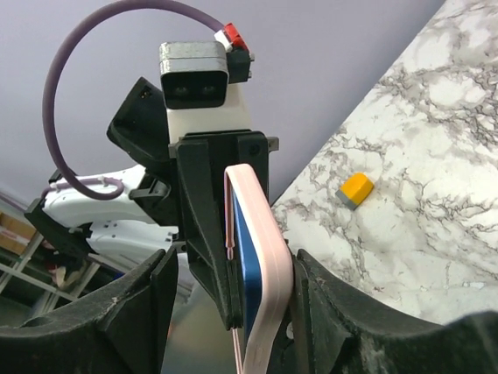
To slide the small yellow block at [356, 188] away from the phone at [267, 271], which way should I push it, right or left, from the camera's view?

Right.

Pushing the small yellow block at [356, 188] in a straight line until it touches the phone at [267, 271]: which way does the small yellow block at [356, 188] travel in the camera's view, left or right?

Left.

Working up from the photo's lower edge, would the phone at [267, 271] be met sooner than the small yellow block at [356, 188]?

Yes.

